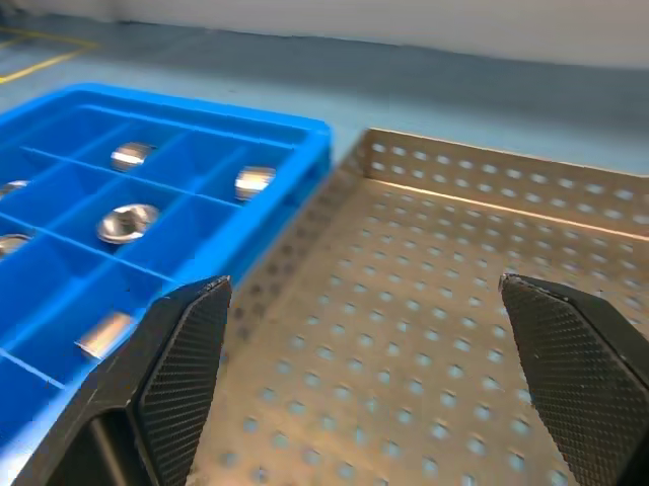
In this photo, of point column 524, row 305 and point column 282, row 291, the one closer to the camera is point column 524, row 305.
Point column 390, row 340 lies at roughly 203 mm from the camera.
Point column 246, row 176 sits 254 mm from the camera.
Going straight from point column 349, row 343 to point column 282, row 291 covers 48 mm.
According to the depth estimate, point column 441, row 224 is 266 mm from the camera.
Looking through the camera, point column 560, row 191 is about 250 mm away.
